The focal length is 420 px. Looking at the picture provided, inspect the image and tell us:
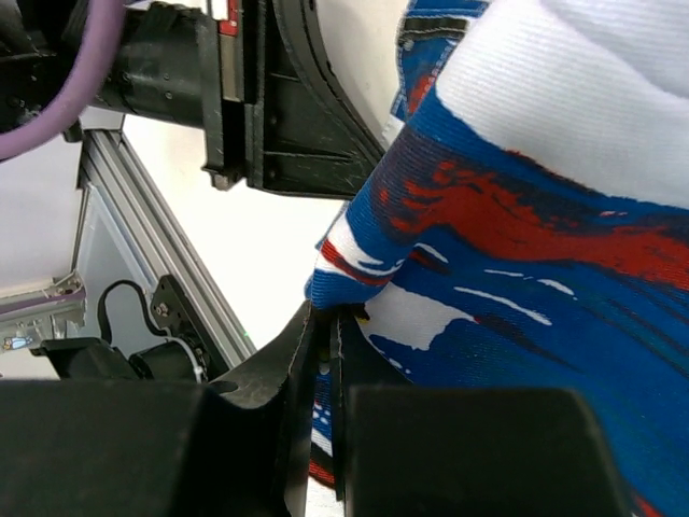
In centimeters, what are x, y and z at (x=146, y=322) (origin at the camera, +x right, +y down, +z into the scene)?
(-20.7, 6.0, 43.9)

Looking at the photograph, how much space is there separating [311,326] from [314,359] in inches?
0.96

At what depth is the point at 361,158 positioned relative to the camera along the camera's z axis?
22.6 cm

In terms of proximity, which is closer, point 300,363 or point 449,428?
point 449,428

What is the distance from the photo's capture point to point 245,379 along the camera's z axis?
7.9 centimetres

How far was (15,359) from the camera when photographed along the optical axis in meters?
0.316

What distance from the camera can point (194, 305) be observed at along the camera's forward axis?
0.445m

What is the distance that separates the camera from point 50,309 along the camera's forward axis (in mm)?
657

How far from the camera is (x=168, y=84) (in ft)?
0.695

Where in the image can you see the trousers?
(517, 248)

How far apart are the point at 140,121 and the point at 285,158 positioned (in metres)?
0.303

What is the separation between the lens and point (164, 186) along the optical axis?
43.7 centimetres

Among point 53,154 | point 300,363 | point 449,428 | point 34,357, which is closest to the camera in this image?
point 449,428

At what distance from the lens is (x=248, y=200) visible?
1.144 ft

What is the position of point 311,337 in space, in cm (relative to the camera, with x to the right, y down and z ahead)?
(-0.9, 1.9, 11.0)

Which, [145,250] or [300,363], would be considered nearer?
[300,363]

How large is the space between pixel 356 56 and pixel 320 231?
115 millimetres

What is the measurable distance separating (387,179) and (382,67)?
0.531 ft
